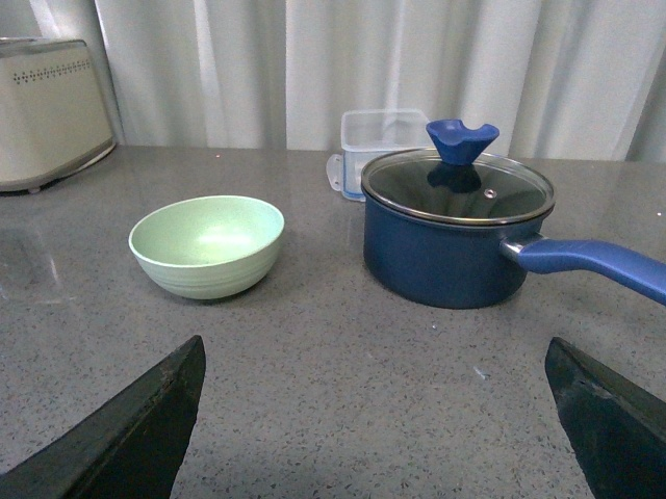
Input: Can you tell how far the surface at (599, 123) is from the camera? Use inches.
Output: 27.0 inches.
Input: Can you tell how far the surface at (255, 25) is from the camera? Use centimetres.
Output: 65.1 centimetres.
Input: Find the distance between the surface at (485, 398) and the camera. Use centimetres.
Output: 27.4 centimetres.
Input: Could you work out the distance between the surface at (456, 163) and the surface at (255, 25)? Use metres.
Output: 0.472 metres.
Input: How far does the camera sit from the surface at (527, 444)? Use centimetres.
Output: 24.5 centimetres.
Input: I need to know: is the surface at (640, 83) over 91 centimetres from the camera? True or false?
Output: False.
